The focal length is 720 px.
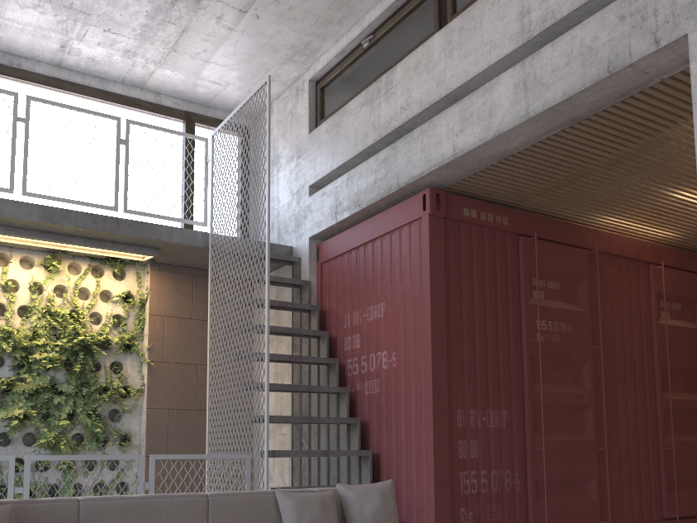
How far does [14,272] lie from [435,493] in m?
4.75

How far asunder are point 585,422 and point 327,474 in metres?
2.48

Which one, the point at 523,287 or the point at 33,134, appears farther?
the point at 33,134

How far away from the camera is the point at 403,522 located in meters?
5.82

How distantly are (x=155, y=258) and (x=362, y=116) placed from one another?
2.64 m

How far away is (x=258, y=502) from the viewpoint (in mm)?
3652

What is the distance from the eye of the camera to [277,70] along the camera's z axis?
8.24 m

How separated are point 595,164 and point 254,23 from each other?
3570mm

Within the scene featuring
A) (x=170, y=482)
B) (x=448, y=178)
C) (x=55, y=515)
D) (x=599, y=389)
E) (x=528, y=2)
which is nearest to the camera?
(x=55, y=515)

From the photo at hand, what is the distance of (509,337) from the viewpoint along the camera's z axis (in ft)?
20.9

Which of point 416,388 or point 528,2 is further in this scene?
point 416,388

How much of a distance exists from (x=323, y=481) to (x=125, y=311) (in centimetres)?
278

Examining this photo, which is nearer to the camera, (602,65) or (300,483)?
(602,65)

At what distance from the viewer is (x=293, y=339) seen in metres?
7.70

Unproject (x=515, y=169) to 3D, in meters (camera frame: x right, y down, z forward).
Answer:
(1.35, -0.73, 5.98)

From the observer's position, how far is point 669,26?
4.27 meters

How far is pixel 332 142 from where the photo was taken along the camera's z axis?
7.52 metres

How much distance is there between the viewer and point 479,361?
610 centimetres

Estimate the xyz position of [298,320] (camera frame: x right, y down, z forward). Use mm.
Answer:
(-528, 628, 7659)

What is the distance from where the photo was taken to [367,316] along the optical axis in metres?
6.75

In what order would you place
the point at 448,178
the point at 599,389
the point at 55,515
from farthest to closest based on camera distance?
the point at 599,389, the point at 448,178, the point at 55,515

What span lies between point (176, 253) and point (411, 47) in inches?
121

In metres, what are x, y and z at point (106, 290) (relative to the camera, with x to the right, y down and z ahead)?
(-2.59, 0.32, 7.83)
